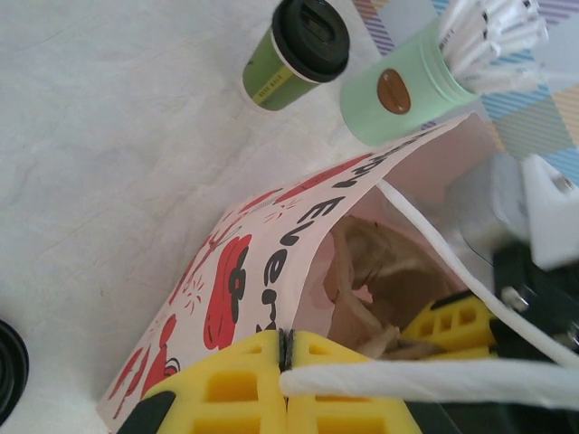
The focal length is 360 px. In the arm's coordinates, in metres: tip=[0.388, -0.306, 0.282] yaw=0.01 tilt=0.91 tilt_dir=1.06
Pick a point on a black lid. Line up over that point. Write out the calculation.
Black lid: at (310, 32)
Going straight down, the gripper lands at: (122, 335)
Offset right in the picture ≈ 0.111 m
Offset up in the picture ≈ 0.271 m
Picture right, in the arm's axes = (cos(yaw), sin(yaw)) = (cos(0.01), sin(0.01)) = (1.000, 0.010)
Picture up, in the arm's axes = (-sin(yaw), cos(yaw)) = (-0.010, 1.000)
Move = offset right × picture right + offset up × picture up = 0.111 × (1.000, 0.010) + 0.271 × (-0.010, 1.000) = (0.108, 0.272) m
New position = tip + move = (0.388, -0.306) + (0.108, 0.272) = (0.496, -0.034) m
Length of the move = √(0.108² + 0.272²) = 0.293 m
Lined up before the move (within 0.02 m)? 0.293 ≥ 0.02, so no
